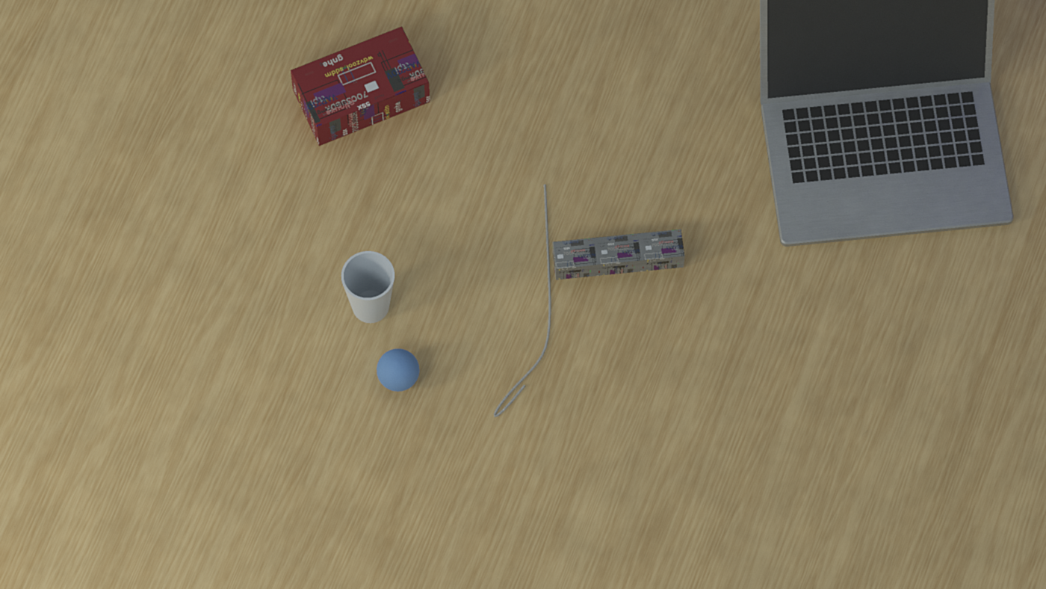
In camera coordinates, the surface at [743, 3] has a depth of 5.3 m.
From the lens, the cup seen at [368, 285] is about 5.2 m away.
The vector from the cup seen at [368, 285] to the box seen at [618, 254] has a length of 0.3 m.
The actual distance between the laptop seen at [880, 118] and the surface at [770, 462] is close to 0.5 m.
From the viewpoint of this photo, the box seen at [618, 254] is 5.2 m away.
